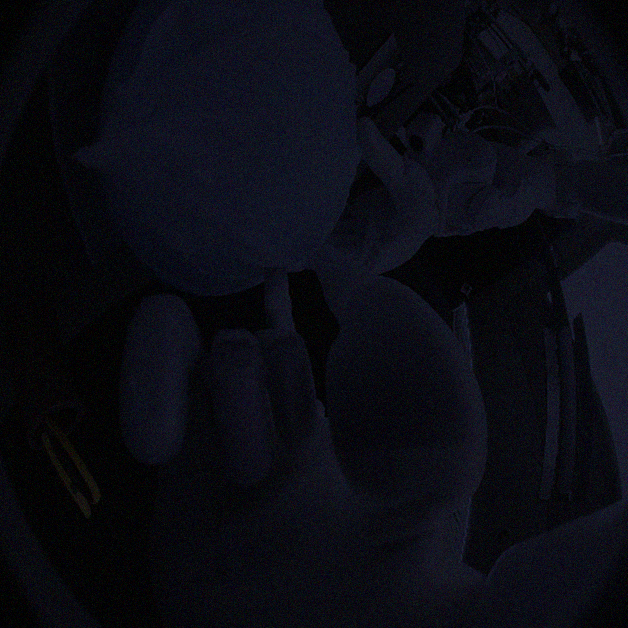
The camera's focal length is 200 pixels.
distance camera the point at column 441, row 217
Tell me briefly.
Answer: That's 192 mm.
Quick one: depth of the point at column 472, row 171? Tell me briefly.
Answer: Around 143 mm.
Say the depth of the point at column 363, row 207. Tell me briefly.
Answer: Depth: 223 mm.
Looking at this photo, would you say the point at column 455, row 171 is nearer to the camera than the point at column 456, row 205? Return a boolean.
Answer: True
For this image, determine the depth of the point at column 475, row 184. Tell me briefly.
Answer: I'd estimate 152 mm.
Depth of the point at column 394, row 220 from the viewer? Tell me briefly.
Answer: Its depth is about 197 mm.
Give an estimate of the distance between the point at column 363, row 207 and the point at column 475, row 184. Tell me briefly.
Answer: I'd say 138 mm.
